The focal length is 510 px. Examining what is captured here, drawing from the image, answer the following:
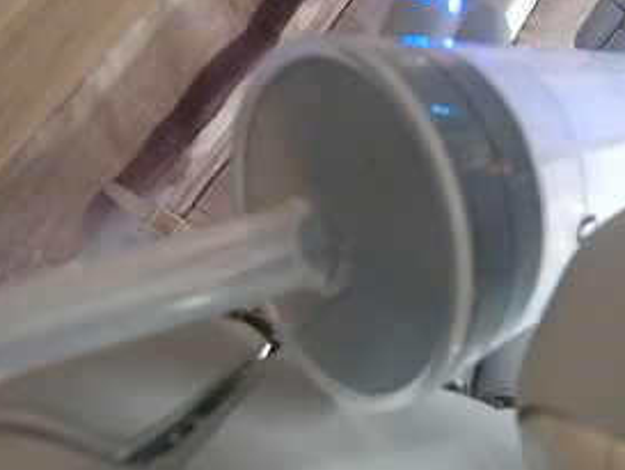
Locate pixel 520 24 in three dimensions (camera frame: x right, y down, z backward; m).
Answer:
(0.249, -0.238, -0.585)

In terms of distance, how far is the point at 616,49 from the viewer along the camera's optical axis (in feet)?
0.640

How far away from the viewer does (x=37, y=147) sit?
58.1 centimetres

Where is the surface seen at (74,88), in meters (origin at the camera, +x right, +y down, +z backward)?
(-0.205, -0.124, -0.577)

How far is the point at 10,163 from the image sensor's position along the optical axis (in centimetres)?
58.0

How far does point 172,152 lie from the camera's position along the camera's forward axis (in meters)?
0.562

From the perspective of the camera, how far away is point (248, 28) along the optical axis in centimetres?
57.8

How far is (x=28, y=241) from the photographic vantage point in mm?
576

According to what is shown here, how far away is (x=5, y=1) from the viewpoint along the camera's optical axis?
0.397 m

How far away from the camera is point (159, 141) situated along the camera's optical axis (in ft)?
1.853

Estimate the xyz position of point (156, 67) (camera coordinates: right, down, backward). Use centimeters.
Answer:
(-13.7, -14.9, -57.7)

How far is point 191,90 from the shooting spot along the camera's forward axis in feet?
1.868
